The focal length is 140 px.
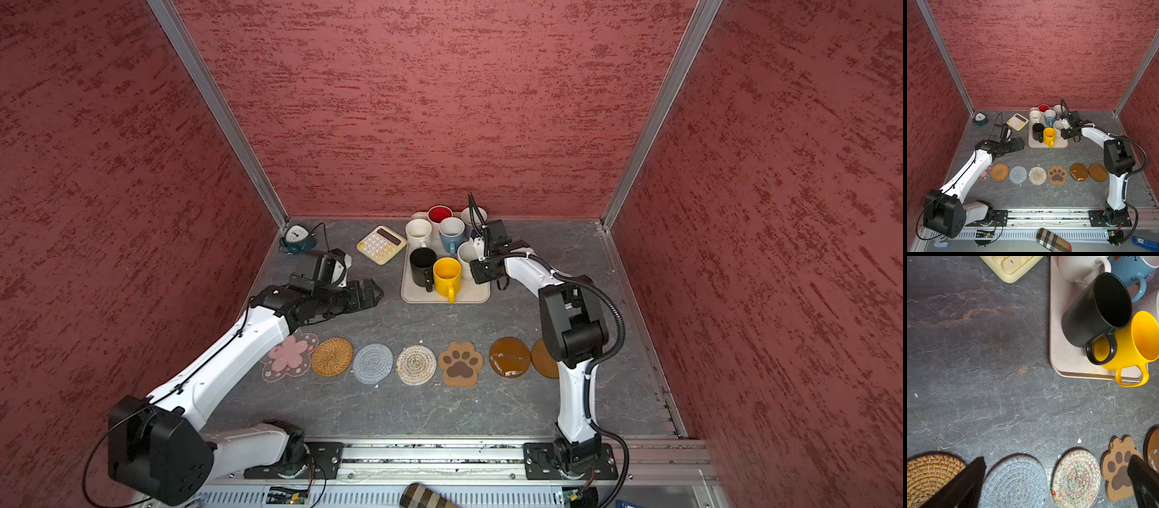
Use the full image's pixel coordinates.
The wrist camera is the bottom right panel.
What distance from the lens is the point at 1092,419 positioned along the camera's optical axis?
0.29 metres

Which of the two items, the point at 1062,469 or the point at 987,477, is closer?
the point at 987,477

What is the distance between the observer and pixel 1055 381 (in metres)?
0.27

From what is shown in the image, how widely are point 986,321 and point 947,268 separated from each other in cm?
8.7

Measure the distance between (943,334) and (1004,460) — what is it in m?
0.20

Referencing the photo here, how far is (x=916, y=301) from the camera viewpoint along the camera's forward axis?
230 mm

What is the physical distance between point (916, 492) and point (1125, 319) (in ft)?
1.21

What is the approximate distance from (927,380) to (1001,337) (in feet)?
0.38

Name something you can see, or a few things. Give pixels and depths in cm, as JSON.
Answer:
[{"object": "yellow cup", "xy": [1133, 347], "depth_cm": 20.6}]

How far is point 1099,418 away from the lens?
294 millimetres

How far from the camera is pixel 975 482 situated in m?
0.09

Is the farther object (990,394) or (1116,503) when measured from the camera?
(1116,503)

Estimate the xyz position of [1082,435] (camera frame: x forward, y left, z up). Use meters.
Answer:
(0.281, -0.100, -0.100)

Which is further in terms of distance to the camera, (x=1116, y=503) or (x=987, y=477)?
(x=1116, y=503)

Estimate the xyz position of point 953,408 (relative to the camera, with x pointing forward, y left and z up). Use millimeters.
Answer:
(230, 110, -35)

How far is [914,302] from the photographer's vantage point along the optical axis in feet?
0.75

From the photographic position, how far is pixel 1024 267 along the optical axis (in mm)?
255

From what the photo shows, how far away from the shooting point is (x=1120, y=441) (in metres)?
0.30
